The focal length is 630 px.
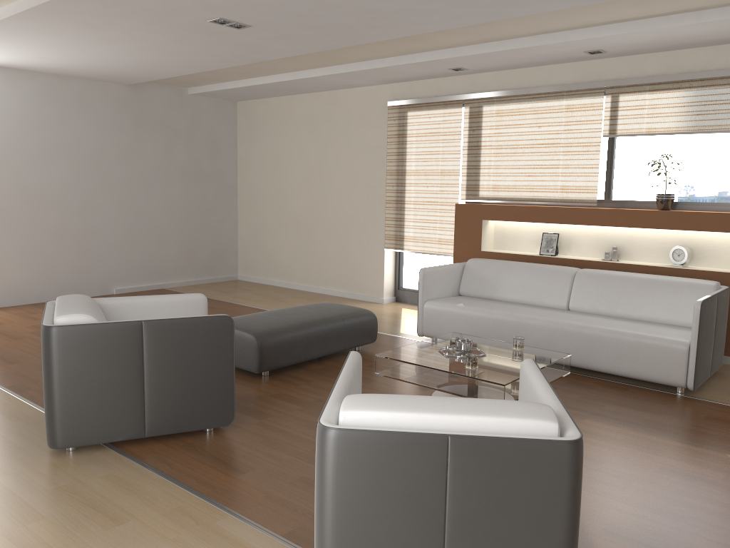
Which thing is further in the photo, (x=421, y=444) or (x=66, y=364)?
(x=66, y=364)

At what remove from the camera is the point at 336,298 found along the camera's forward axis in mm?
7724

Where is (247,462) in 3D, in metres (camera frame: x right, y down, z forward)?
(-0.57, 0.91, 3.08)

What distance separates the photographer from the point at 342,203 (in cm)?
773

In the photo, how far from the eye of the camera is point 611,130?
557 centimetres

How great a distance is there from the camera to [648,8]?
170 inches

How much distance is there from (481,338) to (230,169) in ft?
18.1

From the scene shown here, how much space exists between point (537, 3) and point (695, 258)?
2.72m

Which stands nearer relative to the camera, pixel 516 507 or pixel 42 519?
pixel 516 507

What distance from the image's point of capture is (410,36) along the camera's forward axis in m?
5.23

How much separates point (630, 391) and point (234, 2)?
145 inches

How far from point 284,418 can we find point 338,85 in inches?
185

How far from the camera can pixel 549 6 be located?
404cm

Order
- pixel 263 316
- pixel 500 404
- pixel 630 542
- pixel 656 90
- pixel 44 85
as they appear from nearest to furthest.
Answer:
pixel 500 404
pixel 630 542
pixel 263 316
pixel 656 90
pixel 44 85

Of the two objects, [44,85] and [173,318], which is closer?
[173,318]

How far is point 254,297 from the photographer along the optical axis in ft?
25.1

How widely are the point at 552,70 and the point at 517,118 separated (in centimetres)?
53

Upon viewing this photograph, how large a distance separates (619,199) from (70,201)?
5.88m

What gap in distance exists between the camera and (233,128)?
8.84 m

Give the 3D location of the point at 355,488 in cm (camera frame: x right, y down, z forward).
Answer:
(-3, 60, 178)

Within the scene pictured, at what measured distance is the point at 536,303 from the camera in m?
5.40

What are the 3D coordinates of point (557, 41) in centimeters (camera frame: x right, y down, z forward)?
(153, -185, 502)

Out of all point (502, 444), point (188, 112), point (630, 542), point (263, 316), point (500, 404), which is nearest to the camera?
point (502, 444)
